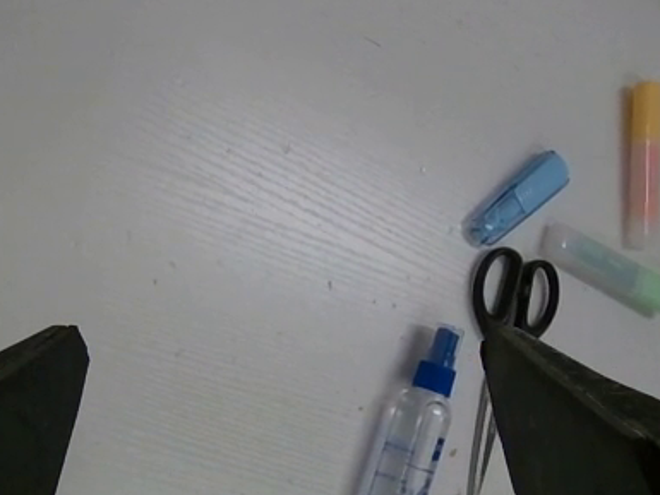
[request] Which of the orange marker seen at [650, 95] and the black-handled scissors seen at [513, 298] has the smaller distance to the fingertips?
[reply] The black-handled scissors.
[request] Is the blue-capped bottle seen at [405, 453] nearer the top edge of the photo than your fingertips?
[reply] No.
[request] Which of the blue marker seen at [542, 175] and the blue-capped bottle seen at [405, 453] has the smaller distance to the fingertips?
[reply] The blue-capped bottle.
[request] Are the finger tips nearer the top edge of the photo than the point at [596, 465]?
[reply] Yes.
